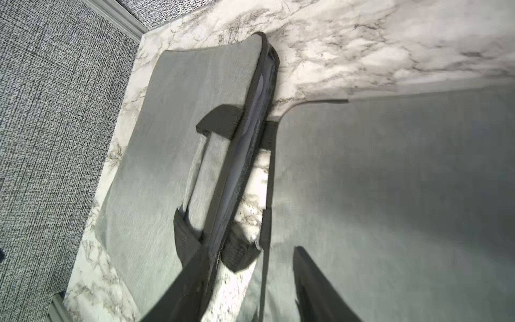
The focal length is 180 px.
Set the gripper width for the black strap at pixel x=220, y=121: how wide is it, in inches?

approximately 1.4 in

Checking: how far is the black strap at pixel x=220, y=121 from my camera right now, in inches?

approximately 8.3 in

